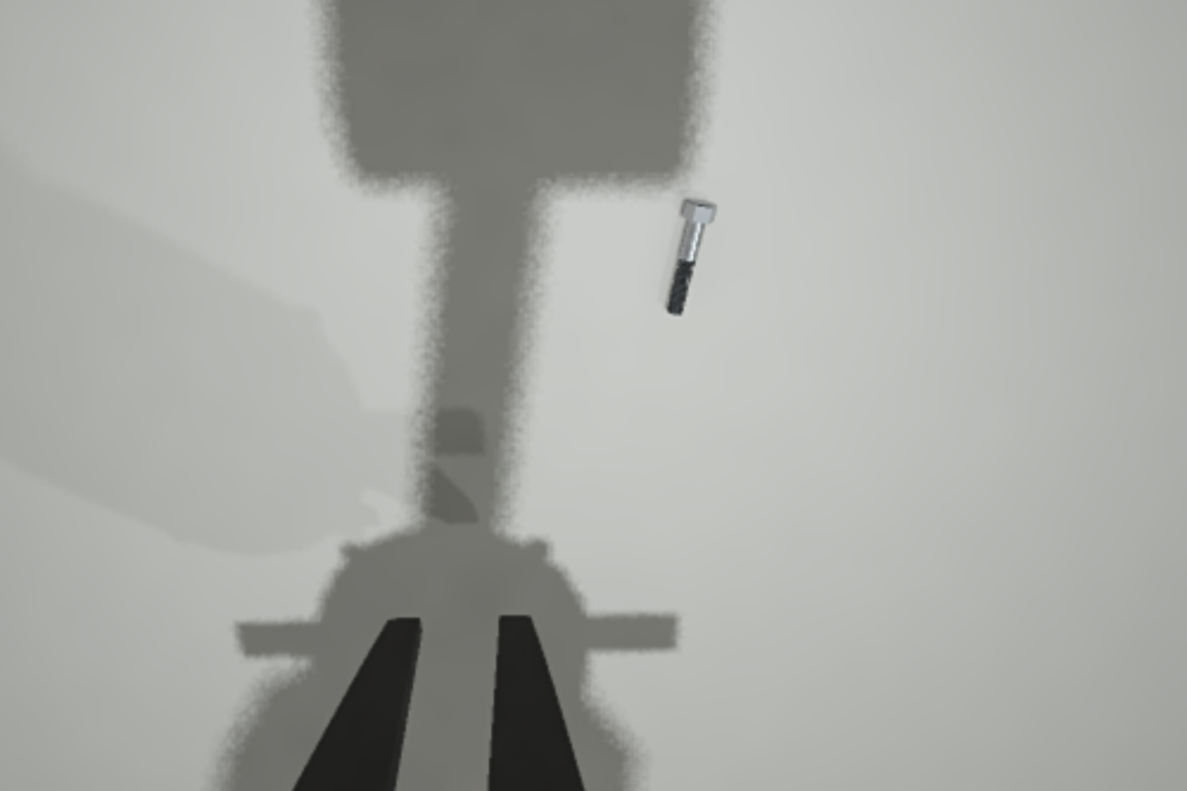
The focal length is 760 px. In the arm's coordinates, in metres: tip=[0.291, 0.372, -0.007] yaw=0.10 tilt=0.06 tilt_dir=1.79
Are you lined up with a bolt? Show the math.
Bolt: at (689, 250)
Where the gripper would land: (471, 549)
Offset right in the image: about 0.043 m
Offset up in the image: about 0.064 m
Image right, in the arm's axes = (cos(yaw), sin(yaw)) = (cos(0.10), sin(0.10)) = (0.995, 0.100)
Image up, in the arm's axes = (-sin(yaw), cos(yaw)) = (-0.100, 0.995)
Move = offset right * image right + offset up * image up = 0.043 * (0.995, 0.100) + 0.064 * (-0.100, 0.995) = (0.036, 0.068) m
Goal = tip + move = (0.291, 0.372) + (0.036, 0.068) = (0.327, 0.440) m
Distance to move = sqrt(0.036^2 + 0.068^2) = 0.077 m
Lined up (within 0.02 m)? 0.077 >= 0.02, so no
